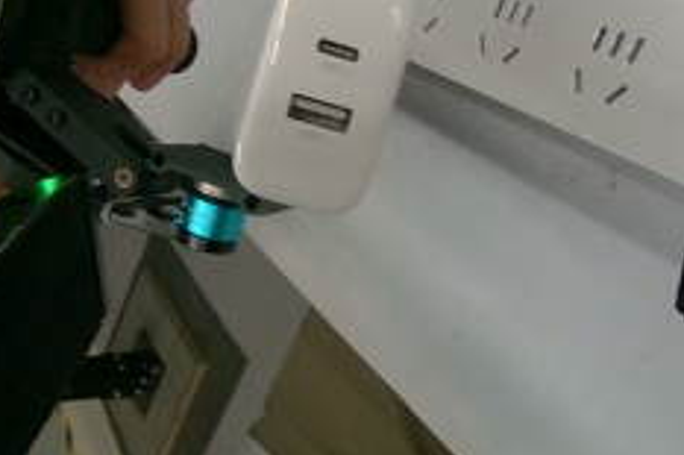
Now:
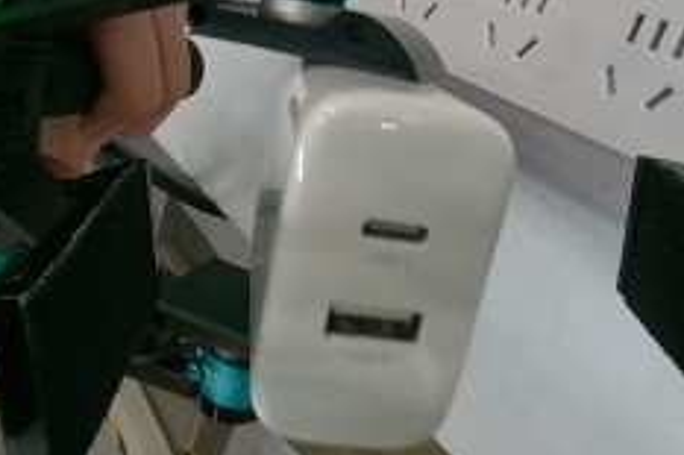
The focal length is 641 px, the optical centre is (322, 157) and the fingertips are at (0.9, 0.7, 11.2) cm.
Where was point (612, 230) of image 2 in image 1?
[580, 219]
